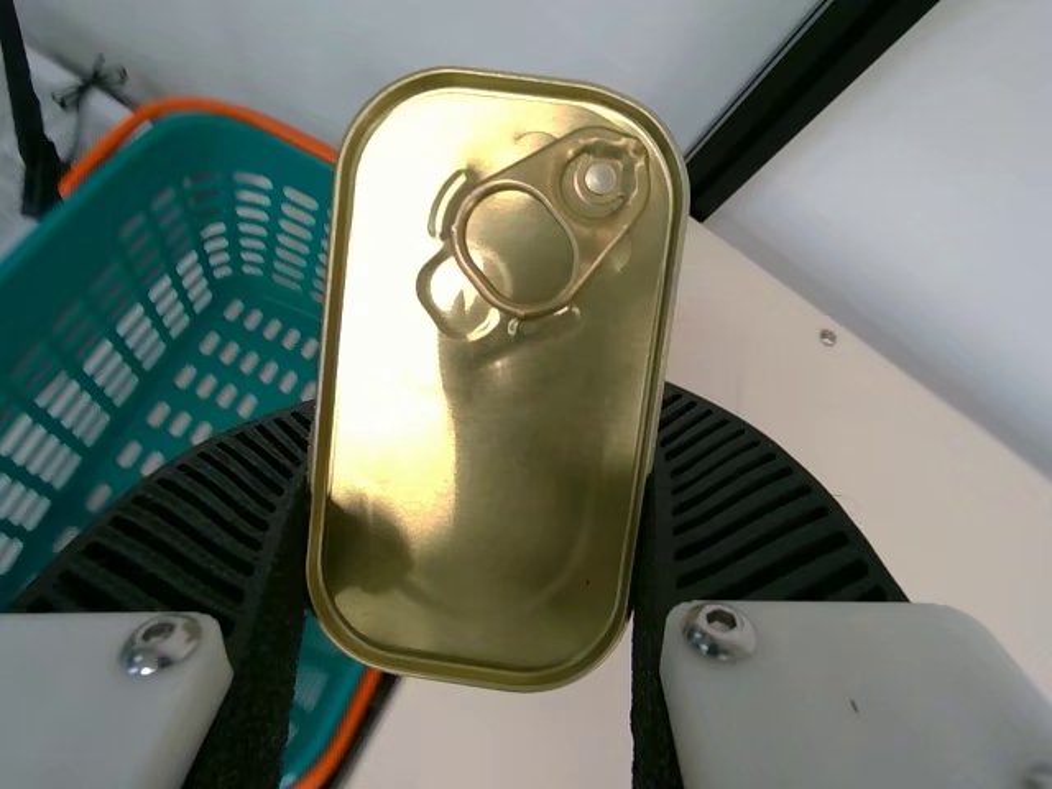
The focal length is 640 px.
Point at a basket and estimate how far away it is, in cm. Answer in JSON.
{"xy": [161, 295], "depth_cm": 46.6}
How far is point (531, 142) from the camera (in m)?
0.09
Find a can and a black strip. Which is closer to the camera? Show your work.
Can: pixel (510, 209), depth ≈ 9.5 cm
Black strip: pixel (848, 33), depth ≈ 34.8 cm
Comparison: 9.5 < 34.8
Answer: can
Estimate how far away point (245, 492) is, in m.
0.10
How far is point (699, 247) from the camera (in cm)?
47.9
